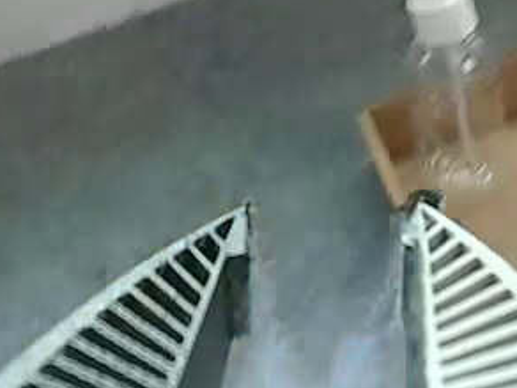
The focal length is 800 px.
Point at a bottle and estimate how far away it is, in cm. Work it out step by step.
Position in the image: (455, 112)
Edge pixels: (411, 62), (487, 53)
Apparent size = √((487 − 411)² + (62 − 53)²) = 77 px
Physical size ≈ 3.1 cm
Distance = focal length × physical size ÷ apparent size = 800 × 3.1 ÷ 77 = 32.2 cm
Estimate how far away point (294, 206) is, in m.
0.397
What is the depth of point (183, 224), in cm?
40.6
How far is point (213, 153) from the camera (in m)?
0.429
